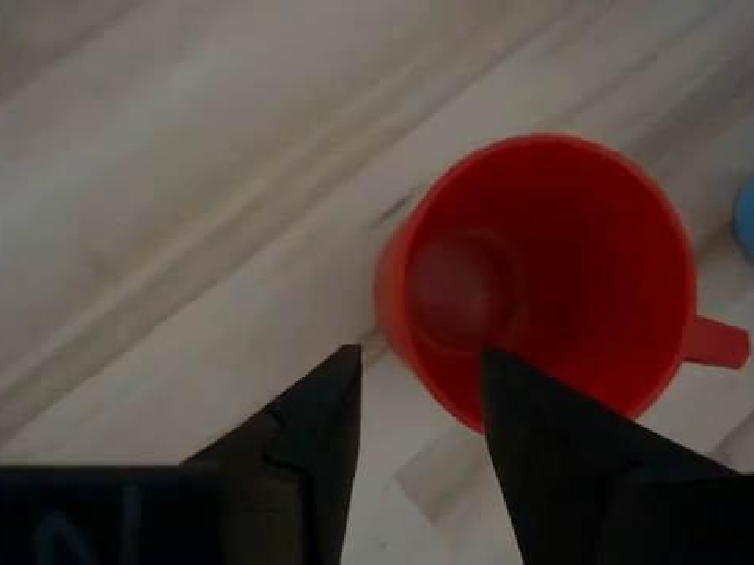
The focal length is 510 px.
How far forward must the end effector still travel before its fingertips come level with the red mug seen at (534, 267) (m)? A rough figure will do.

Approximately 0.11 m.

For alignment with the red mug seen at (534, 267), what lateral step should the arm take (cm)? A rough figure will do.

5 cm right.

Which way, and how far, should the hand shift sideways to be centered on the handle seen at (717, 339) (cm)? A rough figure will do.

9 cm right.

